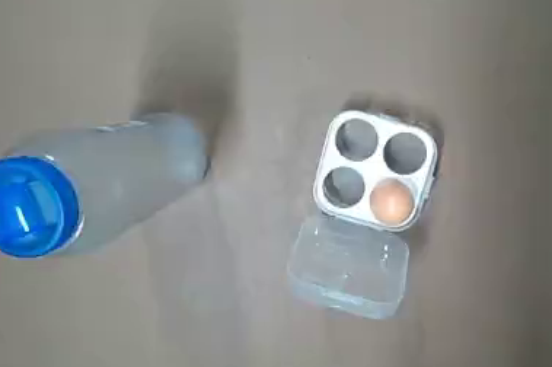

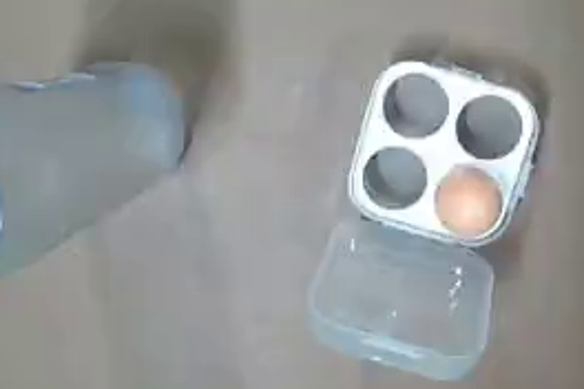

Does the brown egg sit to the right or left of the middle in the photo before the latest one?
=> right
